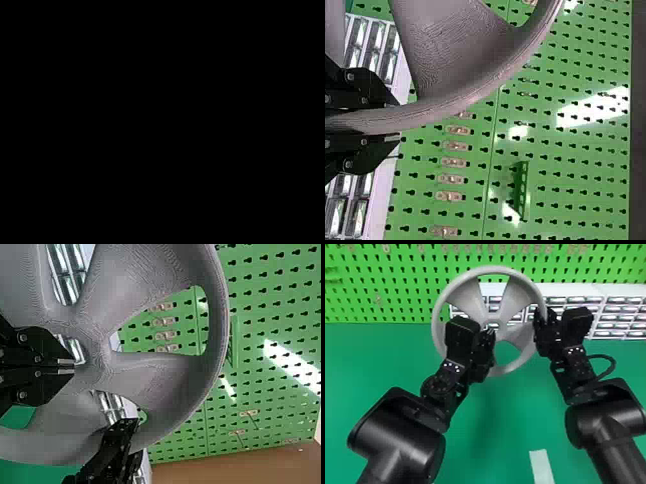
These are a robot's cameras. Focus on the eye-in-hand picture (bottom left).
Is it the spot at pixel (x=161, y=447) or the hub at (x=98, y=361) that's closer to the camera?
hub at (x=98, y=361)
Quick sanity check: the spot at pixel (x=85, y=445) more than 100 mm out from the camera?
Yes
the camera and the spot at pixel (x=207, y=466) less than 2000 mm apart?
Yes
What's the z-distance of the spot at pixel (x=58, y=436) from the camera in mm?
258
Find out if the spot at pixel (x=207, y=369) is farther than 100 mm from the camera
Yes
Checking: how far is the spot at pixel (x=183, y=407) from my camera right now in mm?
241
